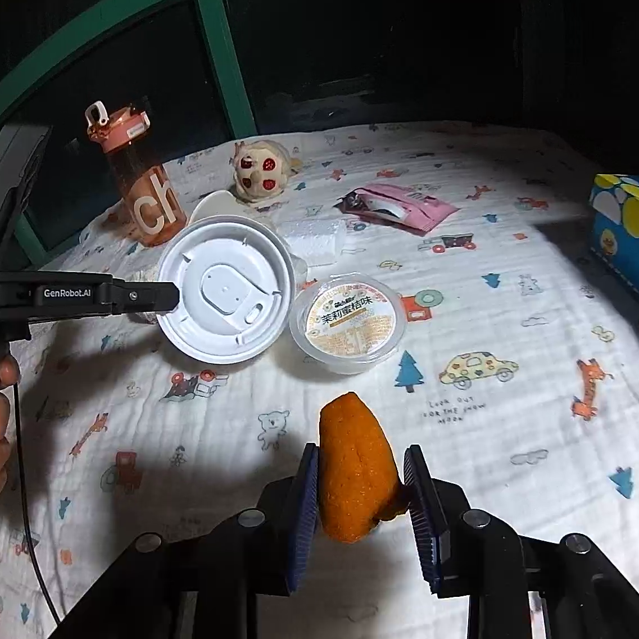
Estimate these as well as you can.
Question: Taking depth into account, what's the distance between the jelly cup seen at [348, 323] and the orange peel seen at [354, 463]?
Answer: 107 millimeters.

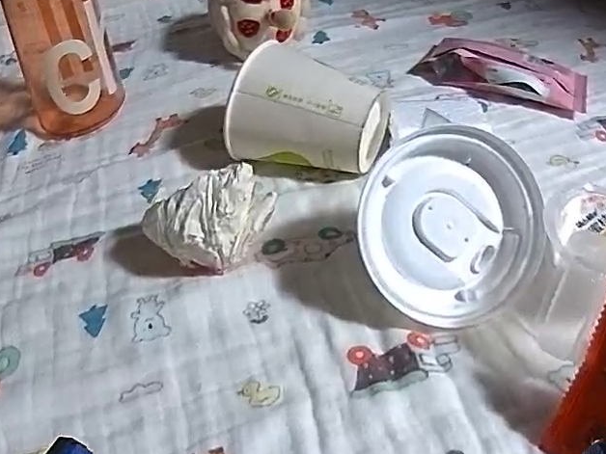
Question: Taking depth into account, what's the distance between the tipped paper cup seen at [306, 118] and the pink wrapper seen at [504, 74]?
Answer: 161 millimeters.

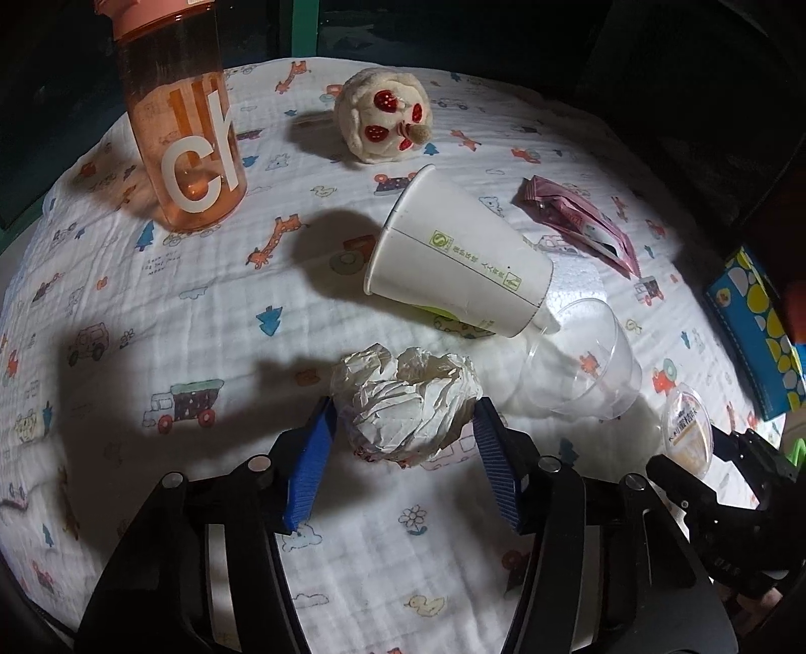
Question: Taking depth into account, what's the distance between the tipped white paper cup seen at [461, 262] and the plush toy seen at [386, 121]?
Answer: 148 millimeters.

